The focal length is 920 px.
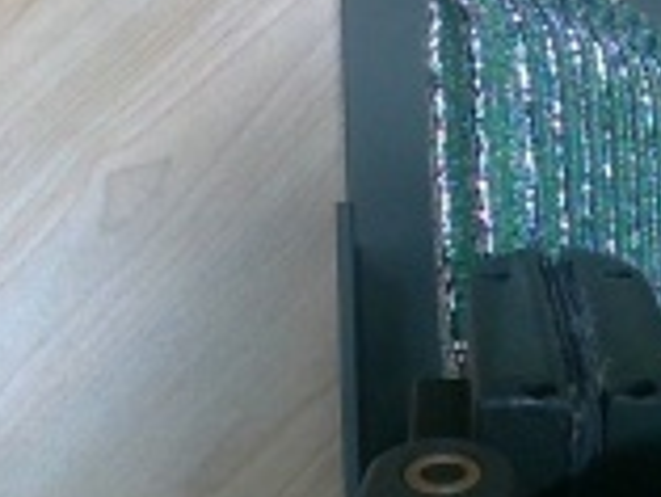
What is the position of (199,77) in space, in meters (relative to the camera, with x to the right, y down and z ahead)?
(-0.029, -0.039, 0.219)

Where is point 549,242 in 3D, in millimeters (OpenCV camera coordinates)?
(32, -1, 132)

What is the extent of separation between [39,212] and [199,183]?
3.5 centimetres

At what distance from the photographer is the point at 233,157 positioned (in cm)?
21.5

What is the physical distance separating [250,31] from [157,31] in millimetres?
21

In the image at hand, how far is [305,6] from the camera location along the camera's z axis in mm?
221

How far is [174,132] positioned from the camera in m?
0.217

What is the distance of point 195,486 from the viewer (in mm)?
201

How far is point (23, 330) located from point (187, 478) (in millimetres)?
48

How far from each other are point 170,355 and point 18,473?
0.131 ft

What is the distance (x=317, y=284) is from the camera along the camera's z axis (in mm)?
208

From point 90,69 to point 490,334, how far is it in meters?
0.154

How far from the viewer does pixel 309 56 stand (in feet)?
0.717

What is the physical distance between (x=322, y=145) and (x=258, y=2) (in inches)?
1.48

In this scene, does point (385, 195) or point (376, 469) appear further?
point (385, 195)

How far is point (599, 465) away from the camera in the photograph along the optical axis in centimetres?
7.9

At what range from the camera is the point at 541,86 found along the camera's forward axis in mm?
136

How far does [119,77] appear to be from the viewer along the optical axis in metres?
0.220

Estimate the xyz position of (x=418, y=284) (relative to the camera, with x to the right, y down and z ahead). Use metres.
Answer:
(0.020, 0.008, 0.206)
